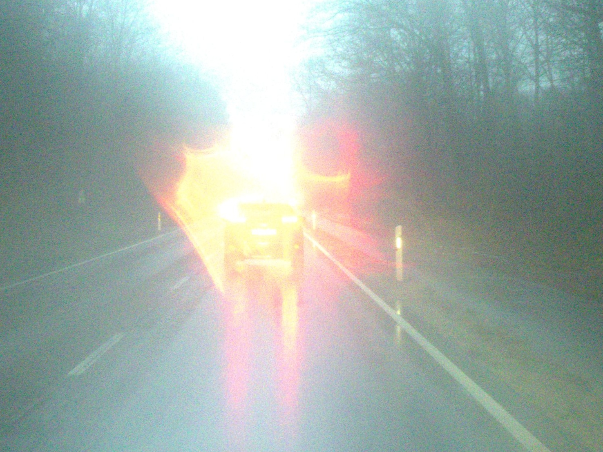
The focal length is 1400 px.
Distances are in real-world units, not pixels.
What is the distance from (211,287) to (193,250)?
86 centimetres

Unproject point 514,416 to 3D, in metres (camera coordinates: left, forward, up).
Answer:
(-1.52, 9.98, -1.35)

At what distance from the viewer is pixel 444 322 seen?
18.2 meters

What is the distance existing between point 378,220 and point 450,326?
9.46 m

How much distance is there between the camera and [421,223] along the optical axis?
26.9 metres

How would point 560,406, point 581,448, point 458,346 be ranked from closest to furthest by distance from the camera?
1. point 581,448
2. point 560,406
3. point 458,346

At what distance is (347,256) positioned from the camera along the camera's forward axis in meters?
29.4

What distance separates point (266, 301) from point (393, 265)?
12.0ft

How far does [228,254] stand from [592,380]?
57.7ft

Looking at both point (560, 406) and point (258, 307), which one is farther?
point (258, 307)

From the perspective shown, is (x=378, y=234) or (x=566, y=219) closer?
(x=378, y=234)

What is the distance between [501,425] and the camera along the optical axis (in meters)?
10.0

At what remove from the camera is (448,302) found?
71.0 feet

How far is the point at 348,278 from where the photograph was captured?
29391 mm

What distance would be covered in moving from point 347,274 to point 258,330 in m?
2.23

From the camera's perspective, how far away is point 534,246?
45810 millimetres

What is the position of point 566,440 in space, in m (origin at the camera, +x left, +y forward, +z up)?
(-1.73, 9.15, -1.39)

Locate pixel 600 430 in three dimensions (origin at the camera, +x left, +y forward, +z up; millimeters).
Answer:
(-2046, 9600, -1388)

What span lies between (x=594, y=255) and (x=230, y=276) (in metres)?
12.1

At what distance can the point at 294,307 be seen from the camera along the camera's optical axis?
29.5 meters

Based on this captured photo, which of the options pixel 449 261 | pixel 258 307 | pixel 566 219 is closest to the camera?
pixel 449 261

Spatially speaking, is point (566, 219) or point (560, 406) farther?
point (566, 219)

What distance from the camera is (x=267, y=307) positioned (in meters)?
29.4
